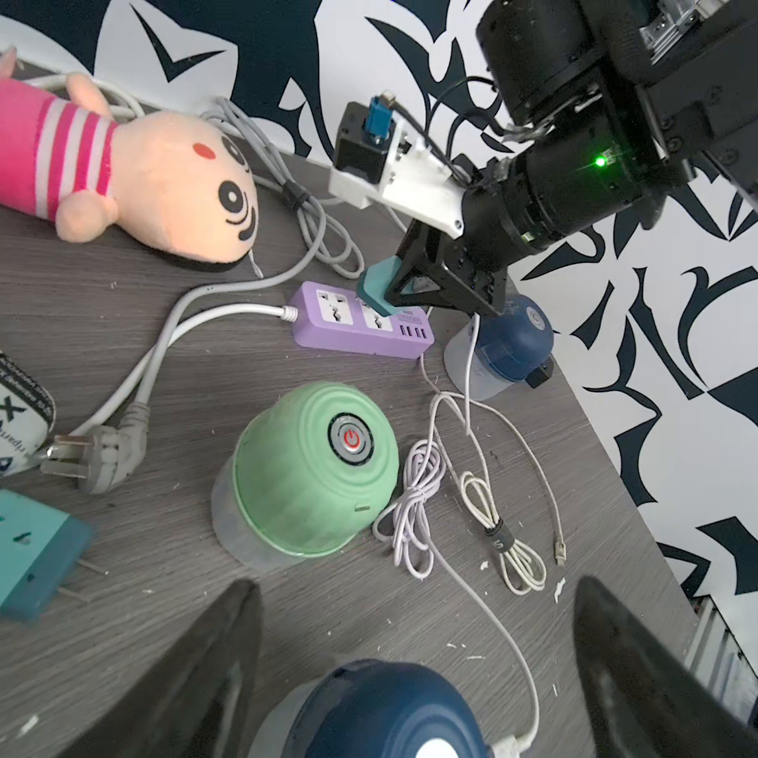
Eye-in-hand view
(1) Along the tool's pointing axis, how far past the tip is the mint green grinder in meters? Tell me briefly.
Solution: Estimated 0.098 m.
(2) hmm, the small teal plug adapter at column 11, row 554... left of my hand or right? Tell me briefly.
Solution: The answer is left.
(3) How far does the hand need to go straight ahead to be even with the small teal plug adapter at column 11, row 554 in meters? Tell me briefly.
Solution: Roughly 0.070 m ahead of the tips.
